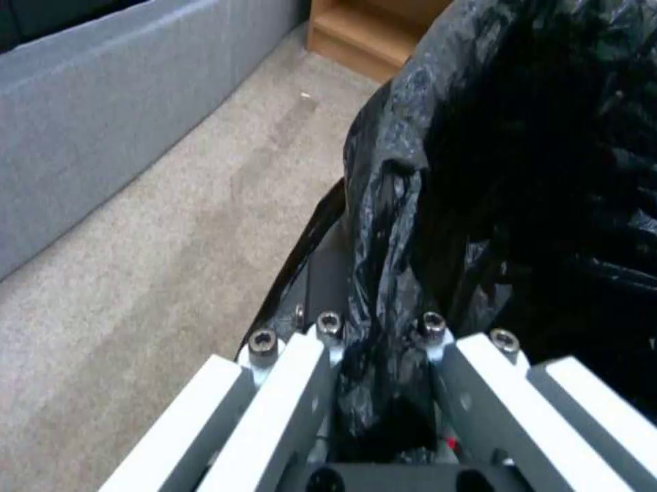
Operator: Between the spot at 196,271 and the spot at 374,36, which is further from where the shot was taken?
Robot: spot at 374,36
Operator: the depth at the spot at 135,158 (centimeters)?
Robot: 53.9
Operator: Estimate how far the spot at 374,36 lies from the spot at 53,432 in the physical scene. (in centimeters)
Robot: 94.2
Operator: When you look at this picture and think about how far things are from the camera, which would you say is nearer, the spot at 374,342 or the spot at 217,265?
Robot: spot at 374,342
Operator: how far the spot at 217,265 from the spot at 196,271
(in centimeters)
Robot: 3.0
